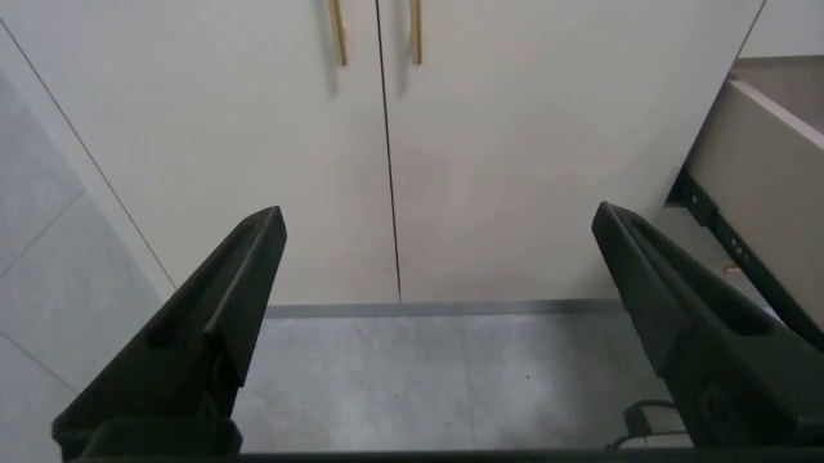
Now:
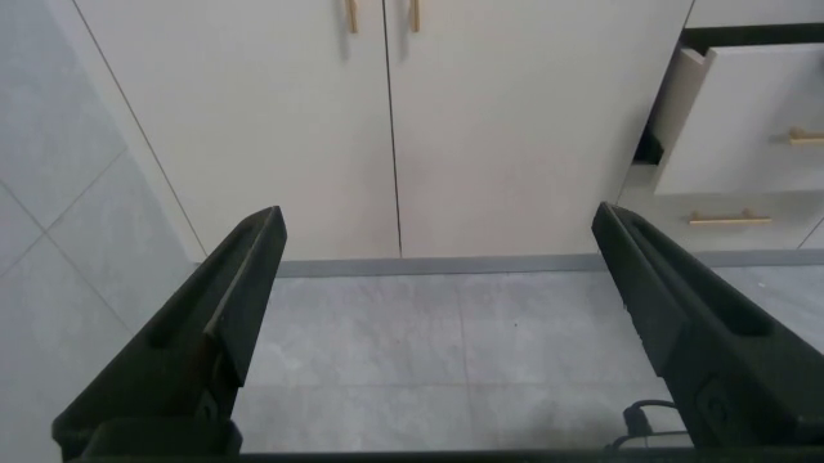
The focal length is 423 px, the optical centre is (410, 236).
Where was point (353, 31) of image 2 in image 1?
[343, 63]
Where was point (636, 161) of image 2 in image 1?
[670, 200]
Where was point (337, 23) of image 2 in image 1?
[324, 53]
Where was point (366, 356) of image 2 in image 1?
[361, 415]
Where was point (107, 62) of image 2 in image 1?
[52, 96]
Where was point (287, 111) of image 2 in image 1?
[268, 150]
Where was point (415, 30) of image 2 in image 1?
[416, 62]
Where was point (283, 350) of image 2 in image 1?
[269, 406]
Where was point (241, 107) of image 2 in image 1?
[214, 146]
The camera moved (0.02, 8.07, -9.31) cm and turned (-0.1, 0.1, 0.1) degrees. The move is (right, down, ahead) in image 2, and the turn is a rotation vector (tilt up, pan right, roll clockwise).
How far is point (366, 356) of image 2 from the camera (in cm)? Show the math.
In image 1: (361, 415)
Lens distortion: small
Without the rotation = (361, 415) rotated by (0.1, -0.1, -0.1) degrees = (361, 414)
Disparity in y = 414 - 356 = 58 px
Pixels from centre = 414 - 236 = 178 px
Depth = (focal length × move down - pixels from centre × move ahead) / disparity = (423 × 8.07 - 178 × (-9.31)) / 58 = (3413.61 - (-1657.18)) / 58 = 5070.79 / 58 = 87.4 cm
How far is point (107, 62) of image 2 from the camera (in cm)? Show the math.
In image 1: (52, 96)
Lens distortion: small
Without the rotation = (52, 96) rotated by (0.1, -0.1, -0.1) degrees = (50, 96)
Disparity in x = 50 - 107 = -57 px
Pixels from centre = 50 - 410 = -360 px
Depth = (focal length × move right - pixels from centre × move ahead) / disparity = (423 × 0.02 - (-360) × (-9.31)) / (-57) = (8.46 - 3351.6) / (-57) = -3343.14 / (-57) = 58.7 cm
